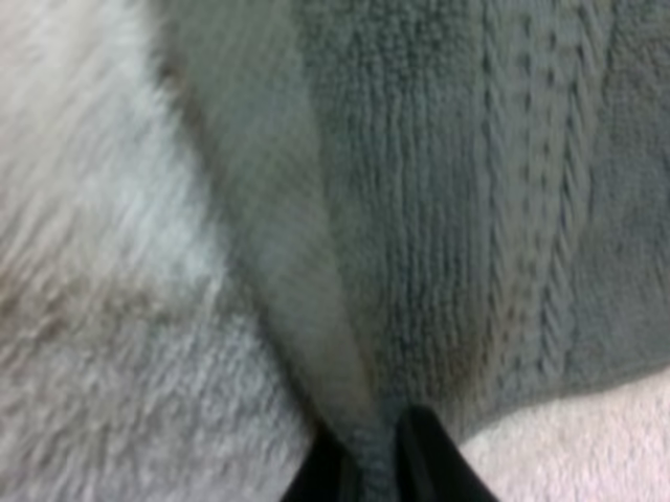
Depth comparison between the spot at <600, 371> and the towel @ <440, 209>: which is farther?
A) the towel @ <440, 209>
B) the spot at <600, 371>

B

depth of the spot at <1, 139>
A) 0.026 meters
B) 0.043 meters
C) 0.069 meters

C

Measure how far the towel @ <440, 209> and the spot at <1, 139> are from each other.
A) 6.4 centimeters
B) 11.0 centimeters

A

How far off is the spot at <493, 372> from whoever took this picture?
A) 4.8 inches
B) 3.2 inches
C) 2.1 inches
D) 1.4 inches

A

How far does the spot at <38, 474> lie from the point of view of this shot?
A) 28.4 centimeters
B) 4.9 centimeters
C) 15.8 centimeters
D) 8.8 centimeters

D

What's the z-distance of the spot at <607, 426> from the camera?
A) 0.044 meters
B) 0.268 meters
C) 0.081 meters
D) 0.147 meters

D

